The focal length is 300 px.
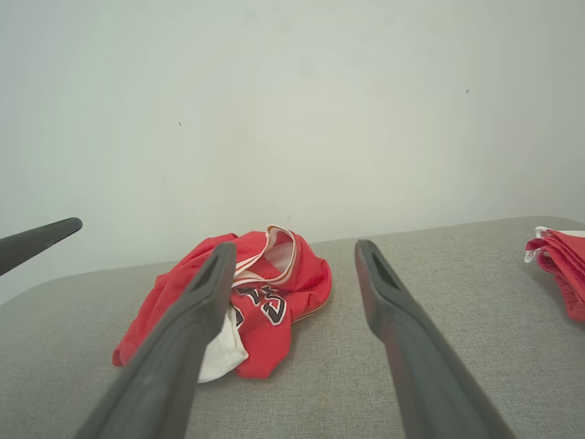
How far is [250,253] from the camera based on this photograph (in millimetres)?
312

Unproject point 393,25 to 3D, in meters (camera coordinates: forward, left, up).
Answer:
(0.531, -0.178, 0.341)

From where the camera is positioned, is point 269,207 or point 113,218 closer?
point 269,207

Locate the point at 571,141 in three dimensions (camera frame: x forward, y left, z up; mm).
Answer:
(529, -524, 148)

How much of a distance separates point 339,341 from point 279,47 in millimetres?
533

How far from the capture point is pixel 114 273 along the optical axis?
1.852 ft

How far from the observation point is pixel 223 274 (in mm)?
92

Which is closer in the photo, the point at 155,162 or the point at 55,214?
the point at 155,162

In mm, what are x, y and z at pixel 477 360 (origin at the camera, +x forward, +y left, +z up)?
(222, -149, -114)

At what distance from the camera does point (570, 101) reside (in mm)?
510

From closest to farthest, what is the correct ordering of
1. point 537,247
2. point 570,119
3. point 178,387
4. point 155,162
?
point 178,387 → point 537,247 → point 570,119 → point 155,162

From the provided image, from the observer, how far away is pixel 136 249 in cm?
75.8

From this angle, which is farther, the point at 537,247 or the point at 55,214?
the point at 55,214

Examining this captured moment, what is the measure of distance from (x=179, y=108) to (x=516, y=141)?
0.667m

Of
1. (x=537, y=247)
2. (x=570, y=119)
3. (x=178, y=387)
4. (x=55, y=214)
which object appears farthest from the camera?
(x=55, y=214)

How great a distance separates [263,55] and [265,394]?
57.0cm

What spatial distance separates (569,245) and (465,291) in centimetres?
10.3

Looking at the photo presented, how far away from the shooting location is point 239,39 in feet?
1.905

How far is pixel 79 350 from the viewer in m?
0.340

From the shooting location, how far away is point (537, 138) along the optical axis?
53.9cm

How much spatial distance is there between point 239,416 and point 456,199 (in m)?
0.571

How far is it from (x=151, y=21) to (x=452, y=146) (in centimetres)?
62.7

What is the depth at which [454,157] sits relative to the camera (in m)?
0.576
